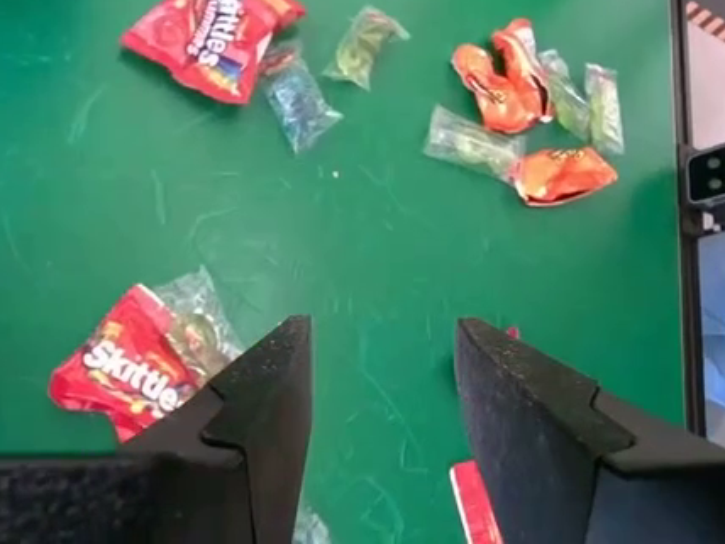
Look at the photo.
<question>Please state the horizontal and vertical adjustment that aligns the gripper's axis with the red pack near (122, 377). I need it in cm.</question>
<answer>Left: 11.4 centimeters, then down: 9.6 centimeters.</answer>
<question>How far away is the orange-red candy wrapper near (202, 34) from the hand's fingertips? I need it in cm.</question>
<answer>Approximately 26.8 centimeters.</answer>
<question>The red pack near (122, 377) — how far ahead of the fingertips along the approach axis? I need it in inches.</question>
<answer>Approximately 5.1 inches.</answer>
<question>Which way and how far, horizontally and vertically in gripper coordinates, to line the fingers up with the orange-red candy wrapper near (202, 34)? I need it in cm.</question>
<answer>Left: 8.9 centimeters, then up: 6.1 centimeters.</answer>
